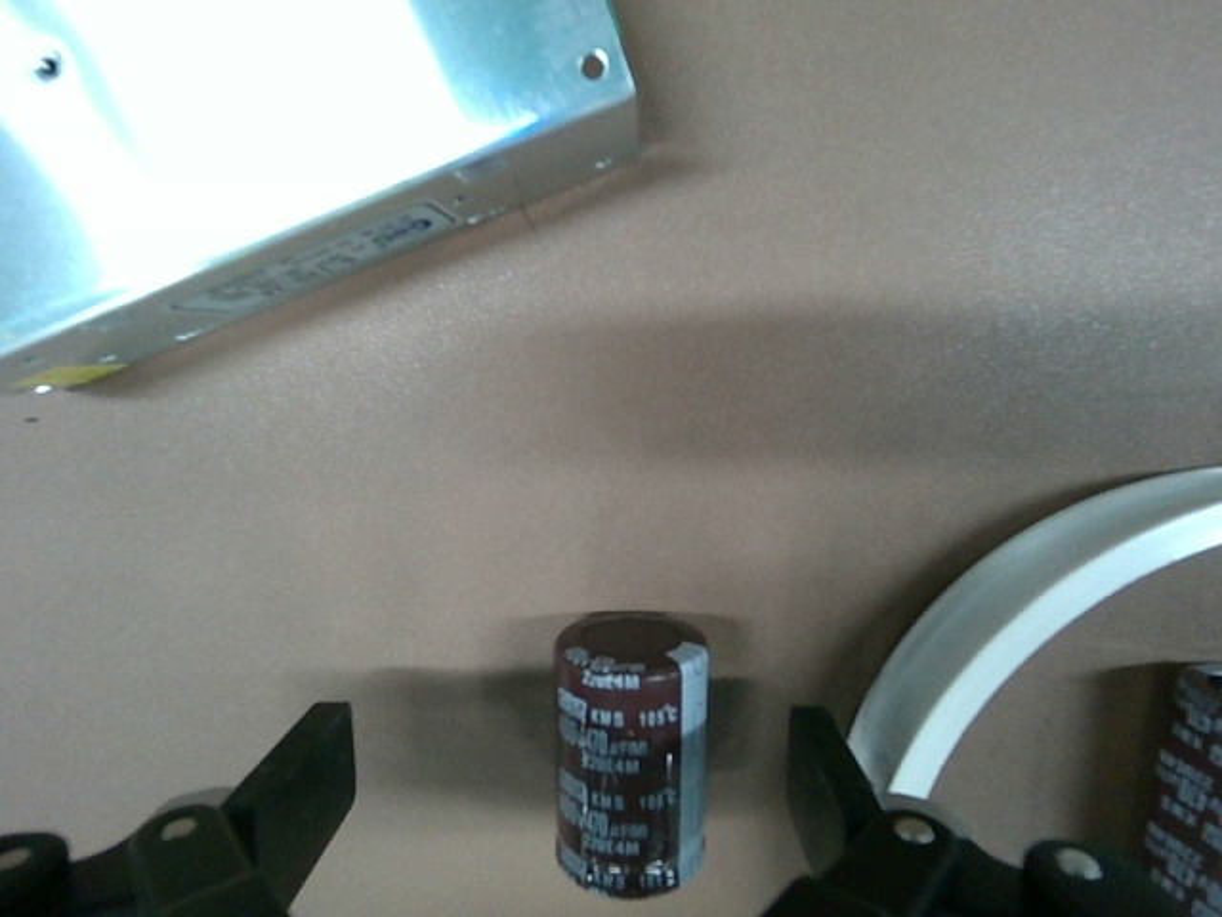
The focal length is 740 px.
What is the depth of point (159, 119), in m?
0.108
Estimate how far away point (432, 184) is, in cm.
11.2
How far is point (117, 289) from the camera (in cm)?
11.3
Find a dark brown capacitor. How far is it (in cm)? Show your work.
Position in the image: (631, 767)
Endpoints: (556, 755), (705, 755)
Apparent size = 705 - 556 = 149 px
Physical size ≈ 2.7 cm
Distance = focal length × physical size / apparent size = 740 × 2.7 / 149 = 13.4 cm
